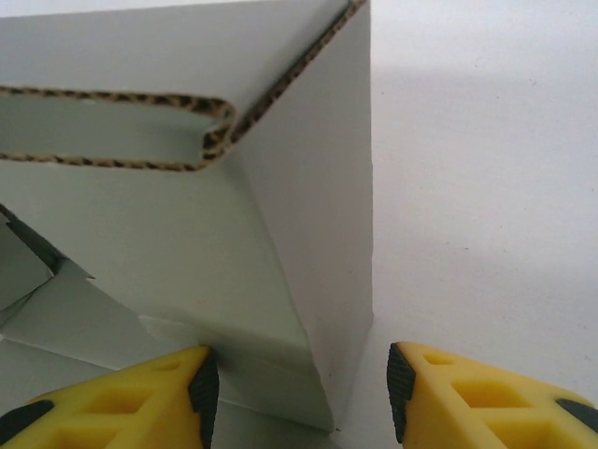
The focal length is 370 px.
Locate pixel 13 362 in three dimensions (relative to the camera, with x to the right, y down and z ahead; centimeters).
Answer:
(-12.1, 5.8, 15.2)

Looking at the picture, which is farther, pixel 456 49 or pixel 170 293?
pixel 456 49

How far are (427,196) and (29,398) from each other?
175 mm

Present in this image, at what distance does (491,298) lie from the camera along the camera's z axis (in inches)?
4.77

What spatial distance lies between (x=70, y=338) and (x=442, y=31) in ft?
0.703

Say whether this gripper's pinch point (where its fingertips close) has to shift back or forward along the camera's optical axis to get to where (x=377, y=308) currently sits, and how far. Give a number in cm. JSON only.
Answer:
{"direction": "forward", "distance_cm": 3.5}

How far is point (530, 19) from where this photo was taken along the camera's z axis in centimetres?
16.3

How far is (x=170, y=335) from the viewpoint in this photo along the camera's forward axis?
0.094 metres

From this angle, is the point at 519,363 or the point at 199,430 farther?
the point at 519,363

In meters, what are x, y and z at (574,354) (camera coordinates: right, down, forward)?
(0.083, 0.040, 0.110)

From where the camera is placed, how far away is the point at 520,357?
0.113 m

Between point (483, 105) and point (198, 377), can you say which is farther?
point (483, 105)

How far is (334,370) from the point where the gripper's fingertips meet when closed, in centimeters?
0.9

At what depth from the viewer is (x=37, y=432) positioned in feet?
0.184

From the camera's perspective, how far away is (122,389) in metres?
0.071

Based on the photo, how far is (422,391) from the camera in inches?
2.76

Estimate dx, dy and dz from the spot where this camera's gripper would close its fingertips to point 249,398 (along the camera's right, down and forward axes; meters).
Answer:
(-0.017, 0.020, 0.022)

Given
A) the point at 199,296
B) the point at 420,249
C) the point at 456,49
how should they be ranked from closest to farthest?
1. the point at 199,296
2. the point at 420,249
3. the point at 456,49

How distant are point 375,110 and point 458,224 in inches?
2.47

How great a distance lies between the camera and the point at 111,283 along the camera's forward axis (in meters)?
0.081

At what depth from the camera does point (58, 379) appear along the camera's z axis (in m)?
0.144

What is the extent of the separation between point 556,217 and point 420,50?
9.6 cm

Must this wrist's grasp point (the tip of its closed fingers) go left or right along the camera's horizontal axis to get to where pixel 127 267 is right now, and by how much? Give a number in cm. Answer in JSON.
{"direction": "left", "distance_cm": 3.5}

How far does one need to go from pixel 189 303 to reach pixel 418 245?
8.8cm

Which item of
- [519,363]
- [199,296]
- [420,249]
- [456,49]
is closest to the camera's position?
[199,296]

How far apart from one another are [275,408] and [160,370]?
52 mm

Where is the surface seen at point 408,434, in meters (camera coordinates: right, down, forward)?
(0.023, 0.046, 0.079)
